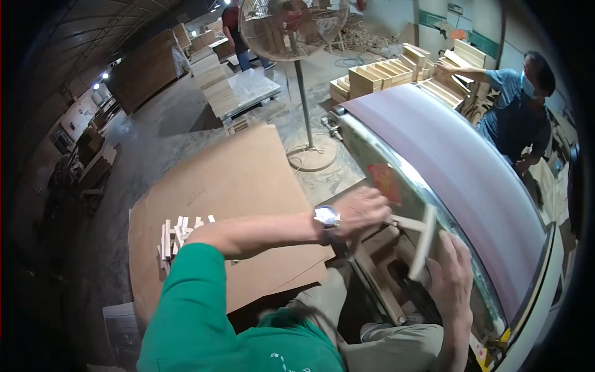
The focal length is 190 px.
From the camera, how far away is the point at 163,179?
3.350ft

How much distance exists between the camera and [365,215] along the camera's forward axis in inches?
11.85

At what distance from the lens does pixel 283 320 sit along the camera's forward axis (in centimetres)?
43.2

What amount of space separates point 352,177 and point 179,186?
112.3 centimetres

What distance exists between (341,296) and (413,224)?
14.95 inches

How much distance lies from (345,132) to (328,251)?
40.8cm

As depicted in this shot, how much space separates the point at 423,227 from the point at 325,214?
20.4 centimetres

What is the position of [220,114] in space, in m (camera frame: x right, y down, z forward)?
(-0.778, -0.825, 1.846)

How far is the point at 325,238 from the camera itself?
0.969ft

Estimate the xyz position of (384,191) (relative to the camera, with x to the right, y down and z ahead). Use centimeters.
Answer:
(29.7, 0.5, 56.2)

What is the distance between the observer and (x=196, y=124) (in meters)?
2.259

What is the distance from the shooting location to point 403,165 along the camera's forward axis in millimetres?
462

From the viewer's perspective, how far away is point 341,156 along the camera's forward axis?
4.763ft

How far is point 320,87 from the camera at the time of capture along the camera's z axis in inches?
83.21

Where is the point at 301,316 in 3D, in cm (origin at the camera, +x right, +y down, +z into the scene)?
(2.6, 34.8, 44.2)

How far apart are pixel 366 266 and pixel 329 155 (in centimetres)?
107.1

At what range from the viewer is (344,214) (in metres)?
0.304
